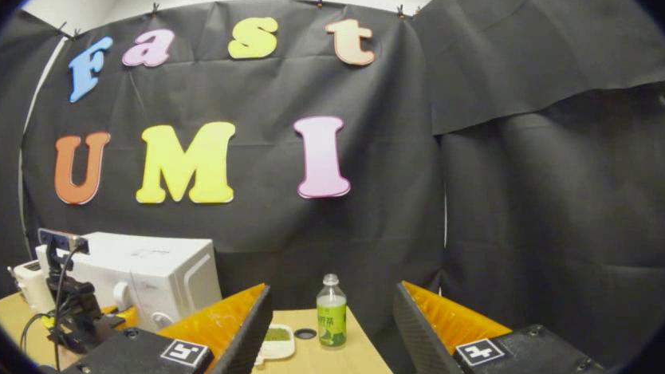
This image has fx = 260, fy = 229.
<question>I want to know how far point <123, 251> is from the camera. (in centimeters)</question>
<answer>41.9</answer>
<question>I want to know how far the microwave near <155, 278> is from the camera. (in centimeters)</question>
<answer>32.7</answer>
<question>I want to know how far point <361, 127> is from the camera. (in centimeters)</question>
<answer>85.7</answer>
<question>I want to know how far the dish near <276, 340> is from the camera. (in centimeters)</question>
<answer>47.9</answer>
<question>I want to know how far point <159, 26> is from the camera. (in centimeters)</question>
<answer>69.7</answer>
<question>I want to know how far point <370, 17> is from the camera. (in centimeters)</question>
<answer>92.7</answer>
